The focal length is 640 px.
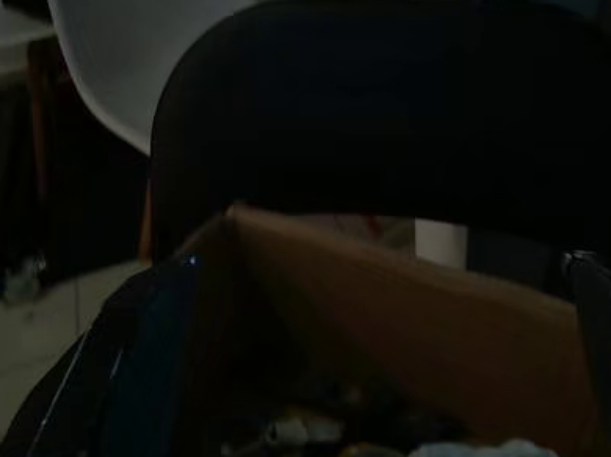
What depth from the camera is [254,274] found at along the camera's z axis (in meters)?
0.513

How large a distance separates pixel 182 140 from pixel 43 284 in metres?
0.876

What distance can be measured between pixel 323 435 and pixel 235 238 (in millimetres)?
163

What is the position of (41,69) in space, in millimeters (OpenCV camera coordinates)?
(-576, -349, 1386)

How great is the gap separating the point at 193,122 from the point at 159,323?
0.415 meters

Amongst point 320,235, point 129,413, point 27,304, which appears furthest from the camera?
point 27,304

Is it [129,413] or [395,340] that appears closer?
[129,413]

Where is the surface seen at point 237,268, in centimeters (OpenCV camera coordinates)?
(-5.3, 3.1, 50.8)

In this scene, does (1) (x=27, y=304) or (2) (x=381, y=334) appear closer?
(2) (x=381, y=334)

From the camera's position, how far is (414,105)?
0.459 meters

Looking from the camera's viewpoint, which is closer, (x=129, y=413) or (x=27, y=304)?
(x=129, y=413)

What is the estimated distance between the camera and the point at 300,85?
18.33 inches

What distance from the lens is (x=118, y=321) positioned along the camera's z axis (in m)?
0.086

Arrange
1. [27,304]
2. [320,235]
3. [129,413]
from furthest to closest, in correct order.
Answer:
[27,304], [320,235], [129,413]

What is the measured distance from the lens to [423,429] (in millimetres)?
472

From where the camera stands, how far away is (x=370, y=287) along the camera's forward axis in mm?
442

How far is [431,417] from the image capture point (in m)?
0.477

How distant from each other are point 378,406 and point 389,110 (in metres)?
0.227

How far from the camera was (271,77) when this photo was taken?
46.7cm

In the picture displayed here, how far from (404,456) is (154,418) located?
1.303 ft

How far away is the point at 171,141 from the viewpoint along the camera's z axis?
497mm

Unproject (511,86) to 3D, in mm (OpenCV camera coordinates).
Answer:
(149, -103, 445)
